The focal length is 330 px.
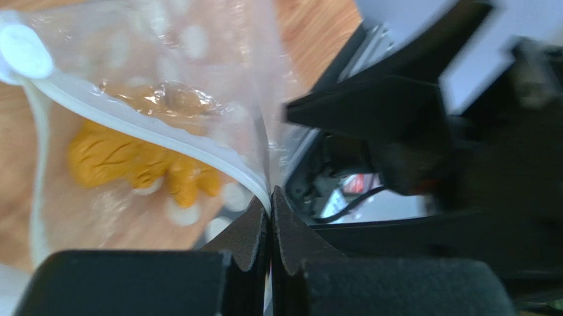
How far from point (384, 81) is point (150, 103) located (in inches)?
7.04

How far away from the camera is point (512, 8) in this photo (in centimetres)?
50.8

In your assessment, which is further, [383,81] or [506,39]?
[506,39]

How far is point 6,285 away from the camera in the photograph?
0.17 meters

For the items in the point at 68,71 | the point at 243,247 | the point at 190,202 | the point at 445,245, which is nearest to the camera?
the point at 243,247

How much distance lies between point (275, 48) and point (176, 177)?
8.32 inches

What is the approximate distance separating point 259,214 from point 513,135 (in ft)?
0.33

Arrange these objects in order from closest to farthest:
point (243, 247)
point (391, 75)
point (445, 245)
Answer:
point (243, 247), point (445, 245), point (391, 75)

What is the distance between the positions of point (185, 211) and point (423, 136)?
0.21 metres

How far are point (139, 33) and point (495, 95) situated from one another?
10.30 inches

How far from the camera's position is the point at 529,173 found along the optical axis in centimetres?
11.4

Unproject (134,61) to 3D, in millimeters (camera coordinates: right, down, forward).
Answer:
(-122, -80, 263)

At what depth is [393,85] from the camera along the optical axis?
0.18 meters

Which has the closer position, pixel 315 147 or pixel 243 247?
pixel 243 247

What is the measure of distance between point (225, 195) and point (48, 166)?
15.5 cm

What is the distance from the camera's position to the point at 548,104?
0.368 ft

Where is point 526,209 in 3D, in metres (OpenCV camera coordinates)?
(0.075, 0.016, 0.101)

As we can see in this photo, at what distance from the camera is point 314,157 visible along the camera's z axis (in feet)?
1.39

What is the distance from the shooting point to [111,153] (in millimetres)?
231

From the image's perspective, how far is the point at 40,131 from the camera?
21.8 cm

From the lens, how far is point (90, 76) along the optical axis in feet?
0.77

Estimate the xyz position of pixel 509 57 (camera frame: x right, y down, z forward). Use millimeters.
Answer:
(101, -45, 145)

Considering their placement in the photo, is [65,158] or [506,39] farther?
[506,39]
